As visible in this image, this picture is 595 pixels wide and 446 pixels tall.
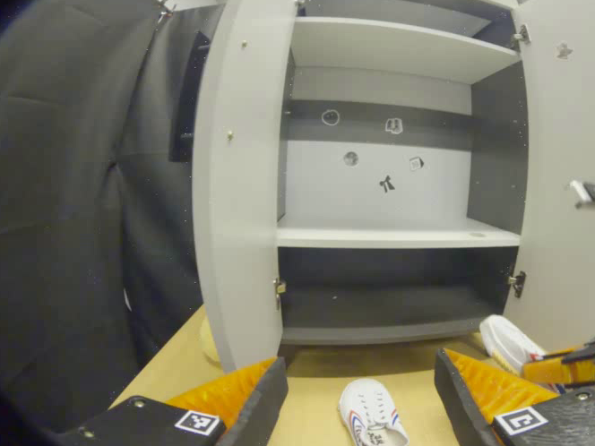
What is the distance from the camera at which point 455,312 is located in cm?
51.1

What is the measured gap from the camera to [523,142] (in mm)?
393

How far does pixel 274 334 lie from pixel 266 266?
0.138 metres

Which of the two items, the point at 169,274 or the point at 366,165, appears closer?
the point at 366,165

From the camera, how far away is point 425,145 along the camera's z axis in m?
0.612

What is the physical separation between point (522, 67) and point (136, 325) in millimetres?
1419

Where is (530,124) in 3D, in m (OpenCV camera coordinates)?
(0.417, -0.208, 0.364)

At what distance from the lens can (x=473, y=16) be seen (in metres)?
0.400

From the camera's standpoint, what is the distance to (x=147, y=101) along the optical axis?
0.728 metres

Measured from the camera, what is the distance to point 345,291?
2.212ft

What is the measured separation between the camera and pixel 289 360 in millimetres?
580

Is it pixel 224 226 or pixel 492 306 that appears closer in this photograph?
pixel 224 226

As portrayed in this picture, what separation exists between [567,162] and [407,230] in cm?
32.8

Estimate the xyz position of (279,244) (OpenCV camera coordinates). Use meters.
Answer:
(-0.030, 0.039, 0.450)

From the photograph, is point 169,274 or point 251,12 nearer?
point 251,12

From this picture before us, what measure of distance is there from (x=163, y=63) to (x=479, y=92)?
91.0 cm

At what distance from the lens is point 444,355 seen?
0.130m
